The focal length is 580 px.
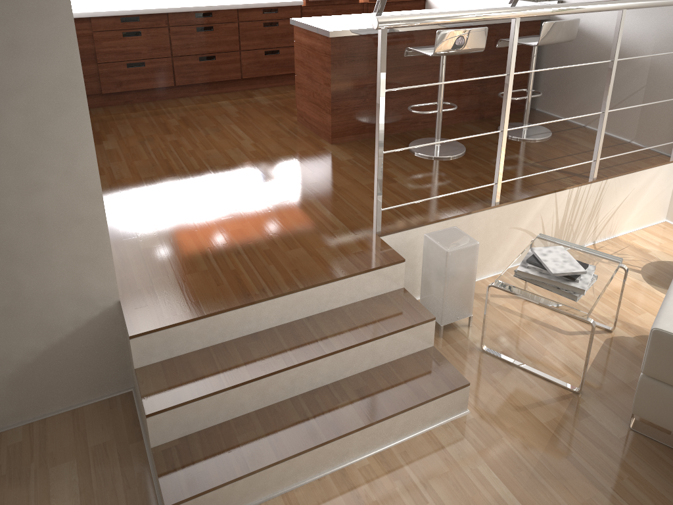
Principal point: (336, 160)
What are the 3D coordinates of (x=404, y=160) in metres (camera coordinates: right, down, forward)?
(0.45, 0.00, 3.77)

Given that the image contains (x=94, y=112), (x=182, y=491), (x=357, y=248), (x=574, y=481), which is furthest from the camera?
(x=94, y=112)

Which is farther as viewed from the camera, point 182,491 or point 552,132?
point 552,132

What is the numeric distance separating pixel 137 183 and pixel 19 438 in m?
1.52

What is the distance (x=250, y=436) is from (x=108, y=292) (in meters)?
0.79

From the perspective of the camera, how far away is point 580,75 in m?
4.38

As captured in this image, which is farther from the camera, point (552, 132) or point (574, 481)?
point (552, 132)

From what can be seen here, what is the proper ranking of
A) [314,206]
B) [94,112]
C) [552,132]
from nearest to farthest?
[314,206]
[552,132]
[94,112]

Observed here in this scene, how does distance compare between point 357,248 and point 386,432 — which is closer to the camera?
point 386,432

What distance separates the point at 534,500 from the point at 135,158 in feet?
9.67

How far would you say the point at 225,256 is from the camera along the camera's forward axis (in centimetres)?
264

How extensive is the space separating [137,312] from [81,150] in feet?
2.20

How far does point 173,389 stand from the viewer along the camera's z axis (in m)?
2.07

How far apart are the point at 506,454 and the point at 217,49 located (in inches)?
159

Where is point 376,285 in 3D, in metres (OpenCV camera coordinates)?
(0.18, 0.56, 2.59)

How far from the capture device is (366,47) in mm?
3916

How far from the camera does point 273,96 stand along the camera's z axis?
5252 millimetres

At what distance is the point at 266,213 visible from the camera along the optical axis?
3.05 metres

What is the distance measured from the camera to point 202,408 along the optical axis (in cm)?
206

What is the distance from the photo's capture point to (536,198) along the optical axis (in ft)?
10.7

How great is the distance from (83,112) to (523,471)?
205cm

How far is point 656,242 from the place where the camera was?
12.0 ft

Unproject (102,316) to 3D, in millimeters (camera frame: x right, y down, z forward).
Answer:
(-939, 628, 2313)
